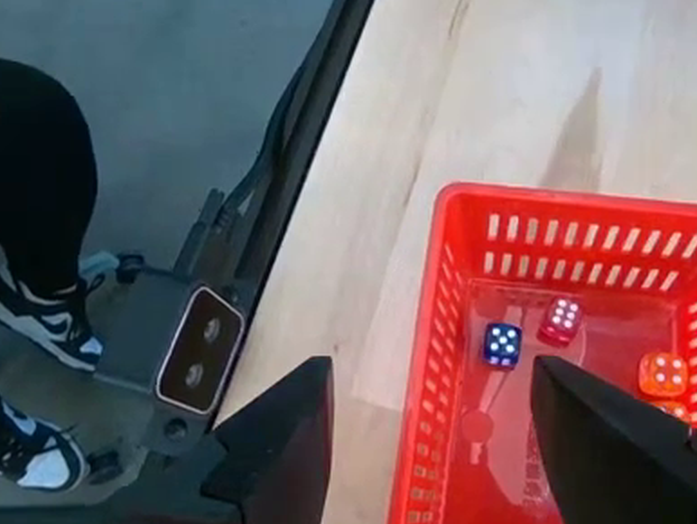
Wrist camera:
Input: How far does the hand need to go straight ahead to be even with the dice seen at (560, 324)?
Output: about 11.2cm
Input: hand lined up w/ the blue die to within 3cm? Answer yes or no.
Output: no
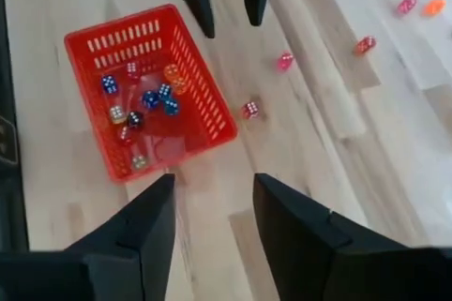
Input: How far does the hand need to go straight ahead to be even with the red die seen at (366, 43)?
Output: about 27.9cm
